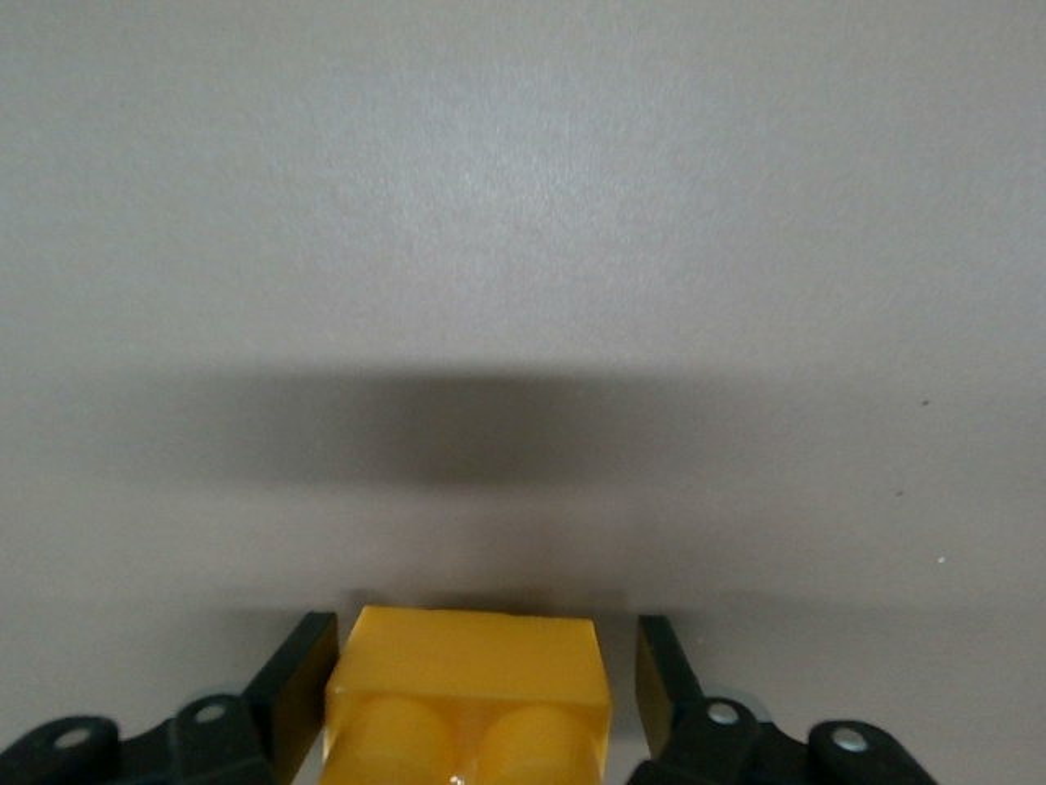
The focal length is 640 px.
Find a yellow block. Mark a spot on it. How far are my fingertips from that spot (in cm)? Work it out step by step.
Where the fingertips would meet: at (488, 639), depth ≈ 16.4 cm
Yellow block: at (442, 695), depth ≈ 13.4 cm
Forward = object depth − fingertip depth = 13.4 − 16.4 = -3.0 cm
Right of the fingertips ≈ -0.8 cm
Down from the fingertips ≈ 0.1 cm
Total distance = √(forward² + right² + down²) = √((-3.0)² + (-0.8)² + 0.1²) = 3.1 cm
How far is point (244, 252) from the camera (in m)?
0.155
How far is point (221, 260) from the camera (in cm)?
15.6
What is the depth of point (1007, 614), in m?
0.178
